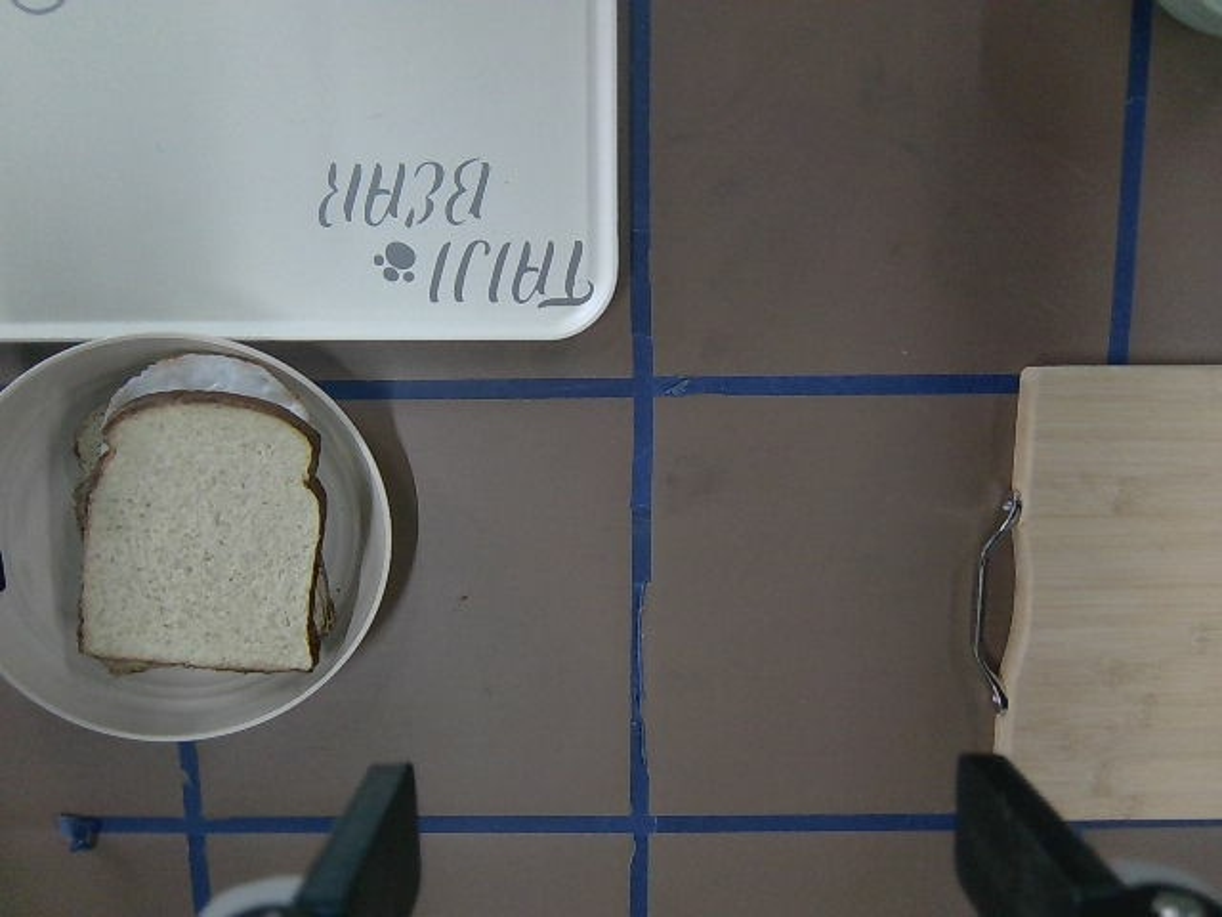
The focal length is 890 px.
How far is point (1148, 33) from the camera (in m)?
0.416
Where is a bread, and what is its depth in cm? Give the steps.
Location: (205, 501)
Opposite edges: (198, 665), (208, 392)
Size in the image = √((208 − 198)² + (665 − 392)²) = 273 px
Real size ≈ 13.5 cm
Depth = focal length × real size ÷ size in the image = 890 × 13.5 ÷ 273 = 44.0 cm
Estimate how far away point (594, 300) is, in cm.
43.0
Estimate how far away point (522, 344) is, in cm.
44.3
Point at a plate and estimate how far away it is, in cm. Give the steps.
Location: (163, 705)
Opposite edges: (195, 337), (195, 738)
Size in the image = 738 − 337 = 401 px
Real size ≈ 20.5 cm
Depth = focal length × real size ÷ size in the image = 890 × 20.5 ÷ 401 = 45.5 cm
